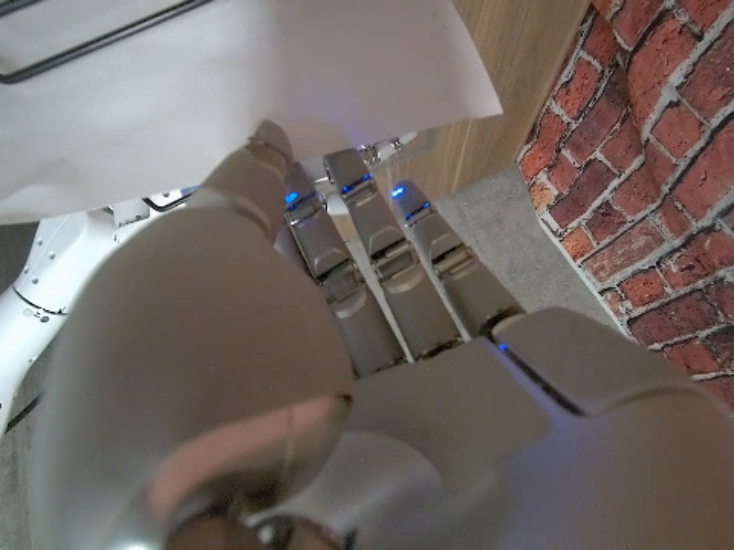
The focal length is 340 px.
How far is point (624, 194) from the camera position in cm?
62.4

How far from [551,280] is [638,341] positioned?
19.4 centimetres

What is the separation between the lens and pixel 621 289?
689mm

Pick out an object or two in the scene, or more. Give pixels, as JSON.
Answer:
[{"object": "white file", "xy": [161, 92]}, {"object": "holder wire", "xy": [23, 55]}]

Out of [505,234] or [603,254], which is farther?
[505,234]

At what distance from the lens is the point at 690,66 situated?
0.395m

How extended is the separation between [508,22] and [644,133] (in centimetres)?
25.3

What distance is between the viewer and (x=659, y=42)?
418 millimetres

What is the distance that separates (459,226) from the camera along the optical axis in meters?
0.809

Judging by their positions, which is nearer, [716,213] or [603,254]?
[716,213]

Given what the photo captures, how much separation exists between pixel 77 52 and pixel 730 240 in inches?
26.69

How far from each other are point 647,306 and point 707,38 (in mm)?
434

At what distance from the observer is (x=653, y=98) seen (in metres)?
0.454

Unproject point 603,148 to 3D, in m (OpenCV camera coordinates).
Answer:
(0.433, -0.212, 0.626)

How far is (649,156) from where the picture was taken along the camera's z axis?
52.5 cm

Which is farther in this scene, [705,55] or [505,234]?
[505,234]

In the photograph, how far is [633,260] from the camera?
64.6 cm

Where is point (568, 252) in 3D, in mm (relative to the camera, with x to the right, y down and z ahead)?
(463, -47, 782)
